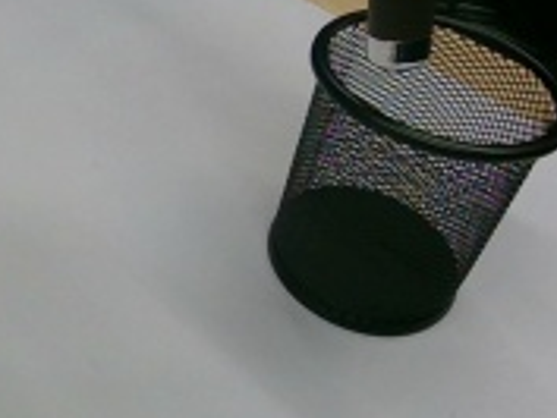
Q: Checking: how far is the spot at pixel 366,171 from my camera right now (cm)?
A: 23.3 centimeters
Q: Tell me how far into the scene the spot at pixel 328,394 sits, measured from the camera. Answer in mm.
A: 258 millimeters
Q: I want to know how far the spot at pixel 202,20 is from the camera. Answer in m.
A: 0.437 meters
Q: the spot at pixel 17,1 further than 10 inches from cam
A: yes
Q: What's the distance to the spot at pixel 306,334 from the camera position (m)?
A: 0.275 meters
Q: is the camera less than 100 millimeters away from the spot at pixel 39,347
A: no
